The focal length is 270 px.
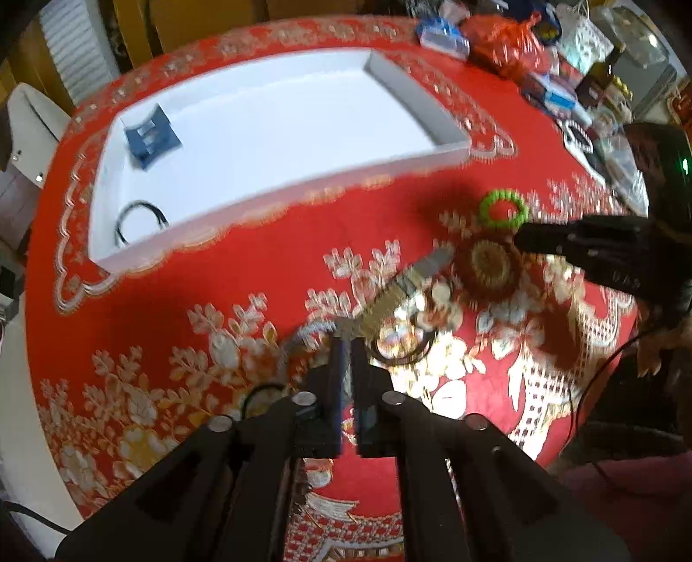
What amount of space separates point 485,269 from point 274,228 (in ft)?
0.56

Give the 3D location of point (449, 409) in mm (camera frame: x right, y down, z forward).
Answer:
(72, 89, 162)

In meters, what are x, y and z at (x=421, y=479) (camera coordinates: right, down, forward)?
(0.017, 0.044, 0.046)

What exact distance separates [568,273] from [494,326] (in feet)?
0.45

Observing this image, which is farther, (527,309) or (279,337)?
(527,309)

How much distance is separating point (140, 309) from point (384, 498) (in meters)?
0.22

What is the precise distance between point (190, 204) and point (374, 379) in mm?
194

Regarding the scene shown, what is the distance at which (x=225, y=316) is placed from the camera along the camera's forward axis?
16.6 centimetres

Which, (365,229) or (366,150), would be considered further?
(366,150)

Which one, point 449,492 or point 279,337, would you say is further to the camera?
point 279,337

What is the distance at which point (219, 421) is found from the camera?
65mm

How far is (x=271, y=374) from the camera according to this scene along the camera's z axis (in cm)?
15.7

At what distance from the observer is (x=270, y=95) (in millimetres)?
247

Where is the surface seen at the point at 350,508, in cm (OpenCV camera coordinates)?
(0.3, 15.0, 13.1)

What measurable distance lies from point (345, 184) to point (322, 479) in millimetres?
214

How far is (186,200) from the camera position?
18.9cm

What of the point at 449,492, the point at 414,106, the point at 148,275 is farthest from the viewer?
the point at 414,106

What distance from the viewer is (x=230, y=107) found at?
234 mm

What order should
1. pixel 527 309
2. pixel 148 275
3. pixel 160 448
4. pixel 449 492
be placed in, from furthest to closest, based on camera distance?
1. pixel 527 309
2. pixel 148 275
3. pixel 160 448
4. pixel 449 492

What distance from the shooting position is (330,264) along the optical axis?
0.613ft

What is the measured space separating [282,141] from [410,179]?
0.398 ft

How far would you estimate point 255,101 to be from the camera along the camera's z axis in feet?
0.79

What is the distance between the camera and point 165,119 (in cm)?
18.2
